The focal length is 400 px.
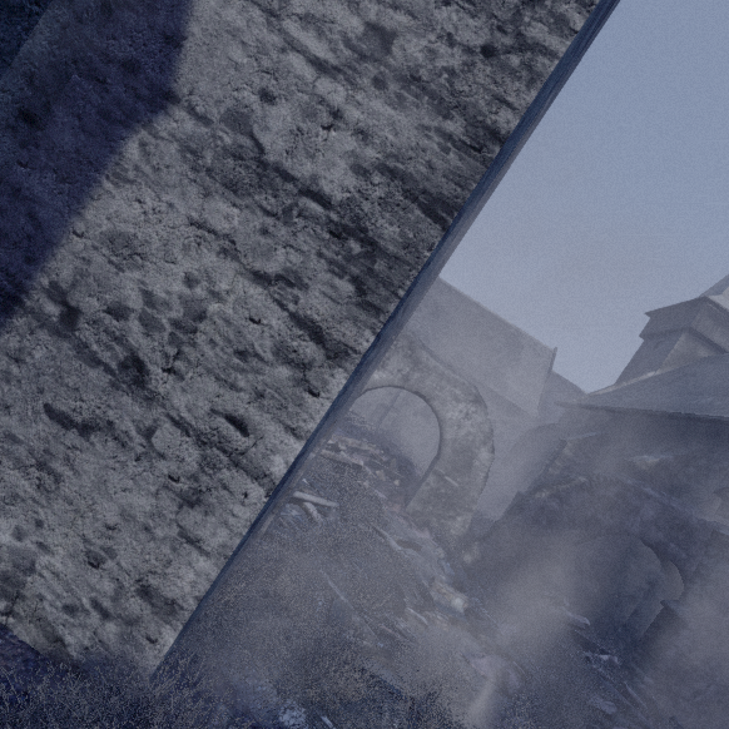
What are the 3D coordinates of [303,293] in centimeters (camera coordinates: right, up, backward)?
(-37, 43, -246)

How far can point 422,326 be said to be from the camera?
30.3 meters

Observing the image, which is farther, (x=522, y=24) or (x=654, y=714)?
(x=654, y=714)

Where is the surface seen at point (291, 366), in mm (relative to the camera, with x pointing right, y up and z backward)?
(-443, -15, -2437)

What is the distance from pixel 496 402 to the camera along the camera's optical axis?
29132 millimetres

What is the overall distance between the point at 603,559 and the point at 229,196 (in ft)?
46.3

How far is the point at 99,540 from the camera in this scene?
2.42 meters

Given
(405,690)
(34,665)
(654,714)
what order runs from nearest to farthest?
(34,665) → (405,690) → (654,714)

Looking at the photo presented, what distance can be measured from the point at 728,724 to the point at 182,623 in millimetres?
10936

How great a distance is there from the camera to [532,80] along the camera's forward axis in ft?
8.15

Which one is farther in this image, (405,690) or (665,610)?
(665,610)

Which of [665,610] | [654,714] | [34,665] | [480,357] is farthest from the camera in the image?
[480,357]

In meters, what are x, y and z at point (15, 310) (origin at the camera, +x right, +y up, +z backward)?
(-2.16, 0.33, -2.52)

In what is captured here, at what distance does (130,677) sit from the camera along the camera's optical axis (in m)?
2.18

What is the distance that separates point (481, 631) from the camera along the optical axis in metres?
6.12

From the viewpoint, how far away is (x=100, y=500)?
95.9 inches

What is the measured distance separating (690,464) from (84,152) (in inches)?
595

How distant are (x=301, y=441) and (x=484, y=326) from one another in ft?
105

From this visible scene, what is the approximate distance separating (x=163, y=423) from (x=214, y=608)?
1.76 metres

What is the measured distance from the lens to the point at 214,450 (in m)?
2.43

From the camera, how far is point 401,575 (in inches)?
239

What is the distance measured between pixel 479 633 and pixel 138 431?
6175 mm

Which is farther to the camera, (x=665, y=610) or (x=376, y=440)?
(x=376, y=440)
